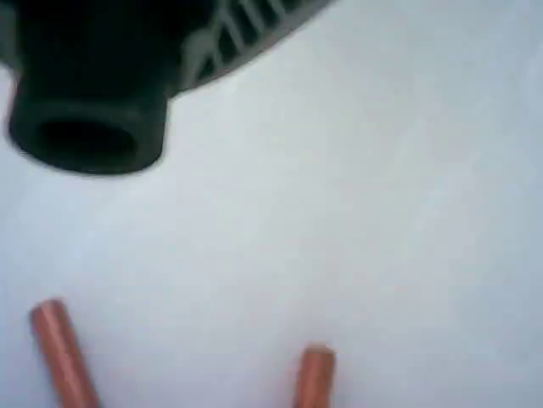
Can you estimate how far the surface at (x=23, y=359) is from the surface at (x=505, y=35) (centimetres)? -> 37.9 centimetres
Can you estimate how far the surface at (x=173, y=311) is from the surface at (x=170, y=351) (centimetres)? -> 3.1 centimetres
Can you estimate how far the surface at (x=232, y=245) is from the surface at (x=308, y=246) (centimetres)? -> 5.1 centimetres
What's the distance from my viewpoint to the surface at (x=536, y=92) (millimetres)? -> 240 millimetres
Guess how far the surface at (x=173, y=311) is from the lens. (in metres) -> 0.266 metres
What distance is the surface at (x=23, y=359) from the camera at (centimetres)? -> 26.7 centimetres
